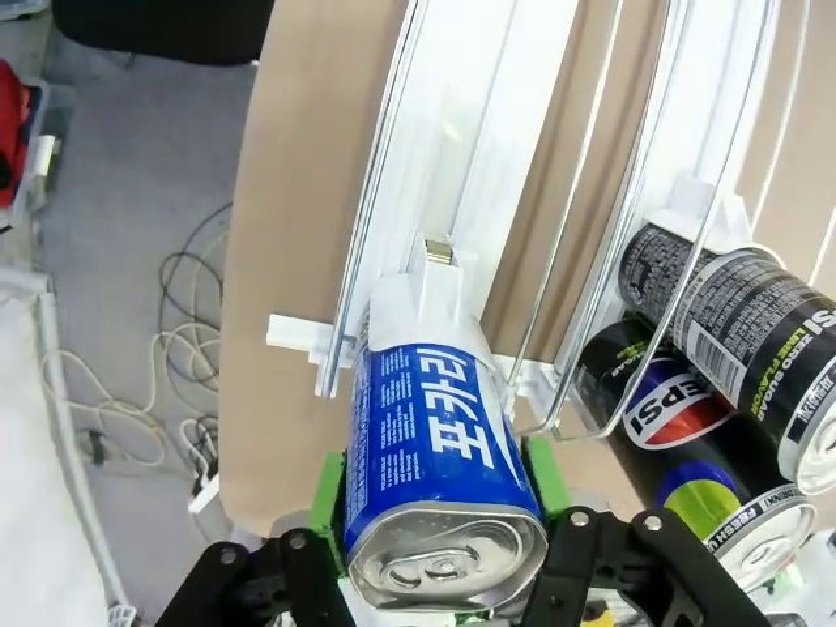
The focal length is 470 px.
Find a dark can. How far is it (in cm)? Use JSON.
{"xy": [753, 325], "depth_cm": 12.8}
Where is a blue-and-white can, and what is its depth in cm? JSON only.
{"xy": [446, 534], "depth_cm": 10.4}
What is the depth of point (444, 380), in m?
0.137
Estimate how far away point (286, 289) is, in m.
0.220
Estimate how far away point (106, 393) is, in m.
1.277
